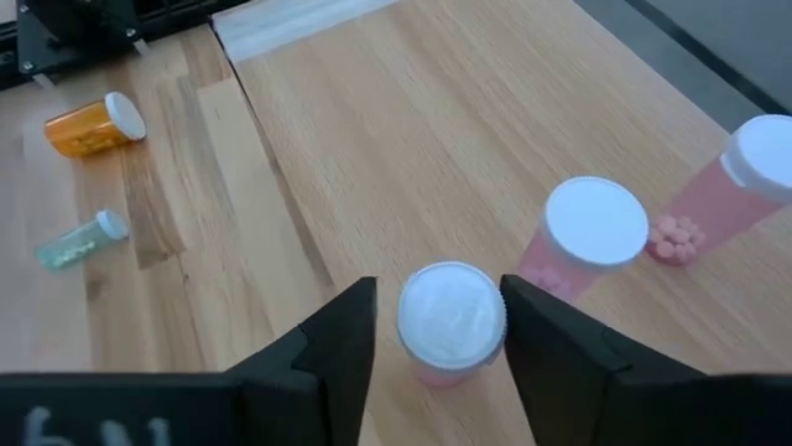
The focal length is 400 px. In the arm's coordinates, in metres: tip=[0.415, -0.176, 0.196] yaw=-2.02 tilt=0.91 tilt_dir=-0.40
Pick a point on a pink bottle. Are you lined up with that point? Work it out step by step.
Pink bottle: at (451, 325)
Spot straight below the gripper: (440, 293)
Offset right in the image ≈ 0.002 m
Offset up in the image ≈ -0.013 m
Image right, in the arm's axes = (cos(yaw), sin(yaw)) = (cos(-2.02), sin(-2.02)) = (-0.434, -0.901)
Image up, in the arm's axes = (-sin(yaw), cos(yaw)) = (0.901, -0.434)
Move = offset right × image right + offset up × image up = 0.002 × (-0.434, -0.901) + (-0.013) × (0.901, -0.434) = (-0.013, 0.004) m
Target = tip + move = (0.415, -0.176) + (-0.013, 0.004) = (0.402, -0.172) m
Length of the move = √((-0.013)² + 0.004²) = 0.014 m
Lined up (within 0.02 m)? 0.014 < 0.02, so yes
